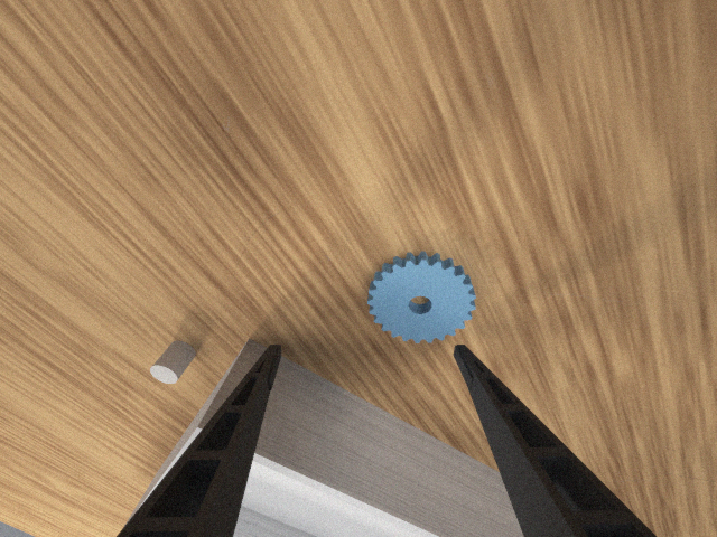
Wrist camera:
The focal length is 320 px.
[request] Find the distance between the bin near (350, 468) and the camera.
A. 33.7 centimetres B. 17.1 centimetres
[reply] B
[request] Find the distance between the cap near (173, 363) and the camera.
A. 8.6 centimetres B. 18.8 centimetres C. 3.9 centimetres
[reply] B
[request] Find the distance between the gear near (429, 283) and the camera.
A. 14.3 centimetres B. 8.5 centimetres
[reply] A
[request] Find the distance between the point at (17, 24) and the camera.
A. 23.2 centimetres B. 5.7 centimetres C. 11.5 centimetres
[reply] C
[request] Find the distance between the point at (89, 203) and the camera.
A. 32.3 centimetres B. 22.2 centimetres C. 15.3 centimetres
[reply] C
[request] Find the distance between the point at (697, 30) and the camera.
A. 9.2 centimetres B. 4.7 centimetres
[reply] A
